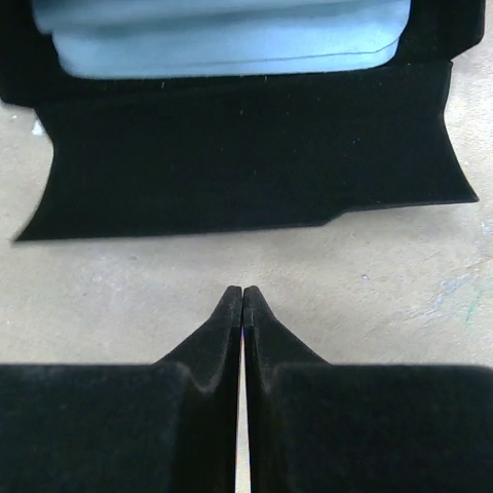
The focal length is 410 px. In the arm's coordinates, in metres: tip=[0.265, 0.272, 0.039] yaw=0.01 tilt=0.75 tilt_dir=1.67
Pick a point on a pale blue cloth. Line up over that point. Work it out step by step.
Pale blue cloth: at (274, 36)
Spot straight below the gripper: (248, 278)
Gap right in the image ≈ 0.011 m
Gap up in the image ≈ 0.094 m
Image right, in the arm's axes = (cos(yaw), sin(yaw)) = (cos(0.01), sin(0.01)) = (1.000, 0.010)
Image up, in the arm's axes = (-sin(yaw), cos(yaw)) = (-0.010, 1.000)
Move = gap right · image right + gap up · image up = 0.011 · (1.000, 0.010) + 0.094 · (-0.010, 1.000) = (0.010, 0.094) m
New position = tip + move = (0.265, 0.272) + (0.010, 0.094) = (0.275, 0.366) m
Distance to move = √(0.010² + 0.094²) = 0.095 m
Lined up already (within 0.02 m)? 0.095 ≥ 0.02, so no
